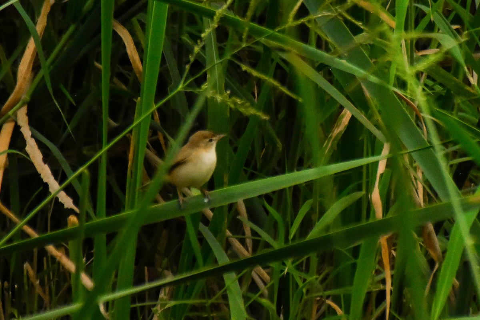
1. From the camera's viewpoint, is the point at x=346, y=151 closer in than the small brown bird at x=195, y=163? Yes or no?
yes
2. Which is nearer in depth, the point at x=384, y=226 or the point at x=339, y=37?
point at x=384, y=226
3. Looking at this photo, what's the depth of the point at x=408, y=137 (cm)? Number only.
61.1
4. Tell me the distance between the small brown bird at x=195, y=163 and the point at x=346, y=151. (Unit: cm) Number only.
17.8
